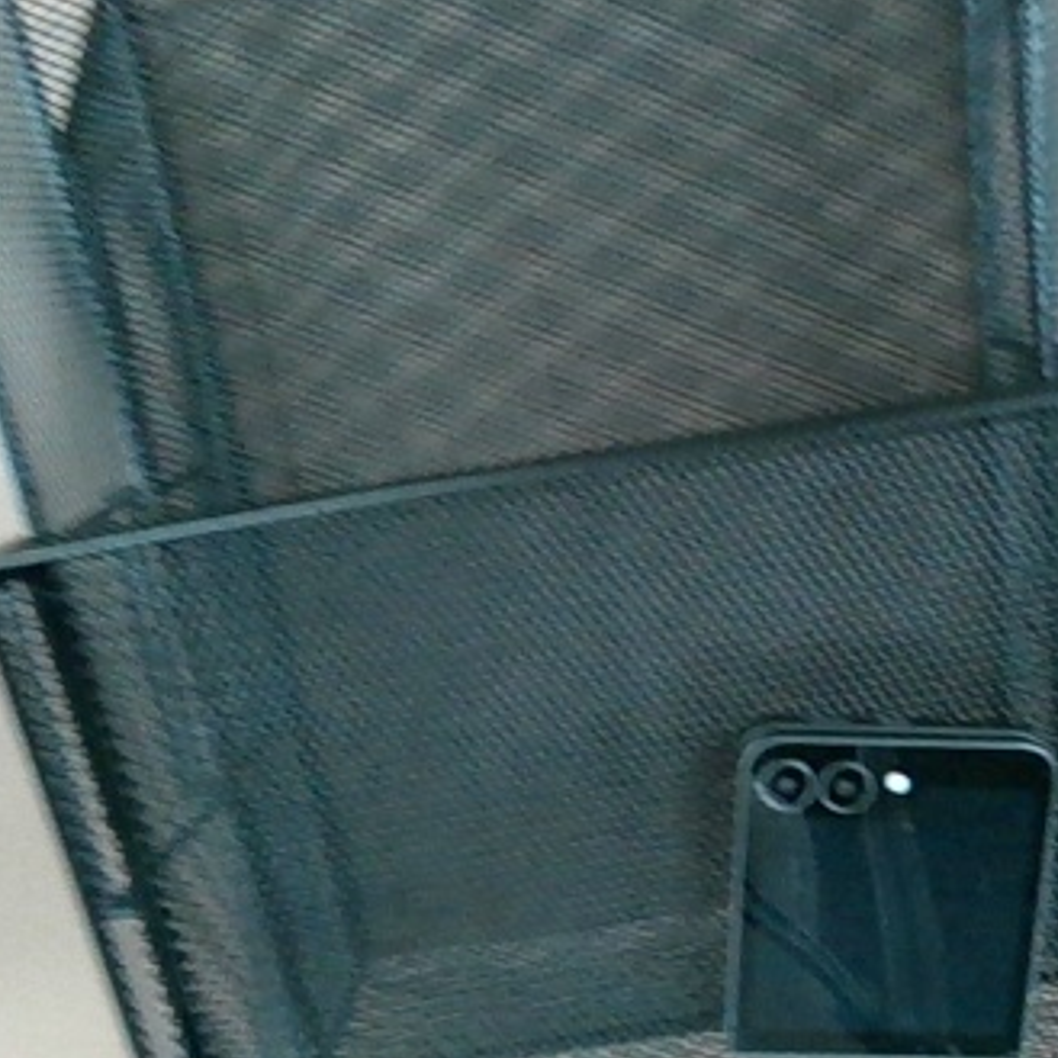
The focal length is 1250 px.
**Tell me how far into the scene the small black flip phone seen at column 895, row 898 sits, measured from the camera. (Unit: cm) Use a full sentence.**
Seen from the camera, the small black flip phone seen at column 895, row 898 lies at a depth of 28.6 centimeters.

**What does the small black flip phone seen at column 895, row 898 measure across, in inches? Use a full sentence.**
From the image, the width of the small black flip phone seen at column 895, row 898 is estimated at 2.8 inches.

